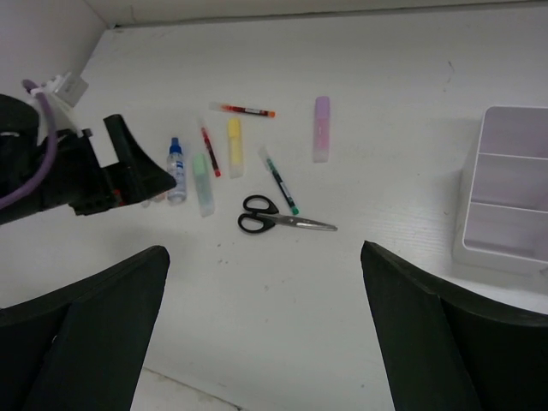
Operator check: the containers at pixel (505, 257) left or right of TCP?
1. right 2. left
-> 1
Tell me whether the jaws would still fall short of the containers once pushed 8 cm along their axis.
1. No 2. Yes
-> 2
